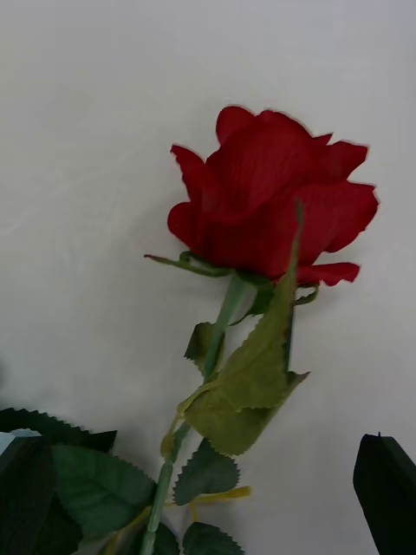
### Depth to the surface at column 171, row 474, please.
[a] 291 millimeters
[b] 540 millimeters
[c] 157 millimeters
[c]

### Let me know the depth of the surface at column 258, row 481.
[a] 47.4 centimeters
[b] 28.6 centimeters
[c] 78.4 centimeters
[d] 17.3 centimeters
[d]

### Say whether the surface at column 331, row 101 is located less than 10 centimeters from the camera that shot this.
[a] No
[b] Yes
[a]

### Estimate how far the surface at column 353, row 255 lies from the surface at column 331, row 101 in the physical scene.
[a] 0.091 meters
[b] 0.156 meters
[a]

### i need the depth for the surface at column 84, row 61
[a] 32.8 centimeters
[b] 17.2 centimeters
[b]

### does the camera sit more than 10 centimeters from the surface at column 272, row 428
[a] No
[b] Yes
[b]

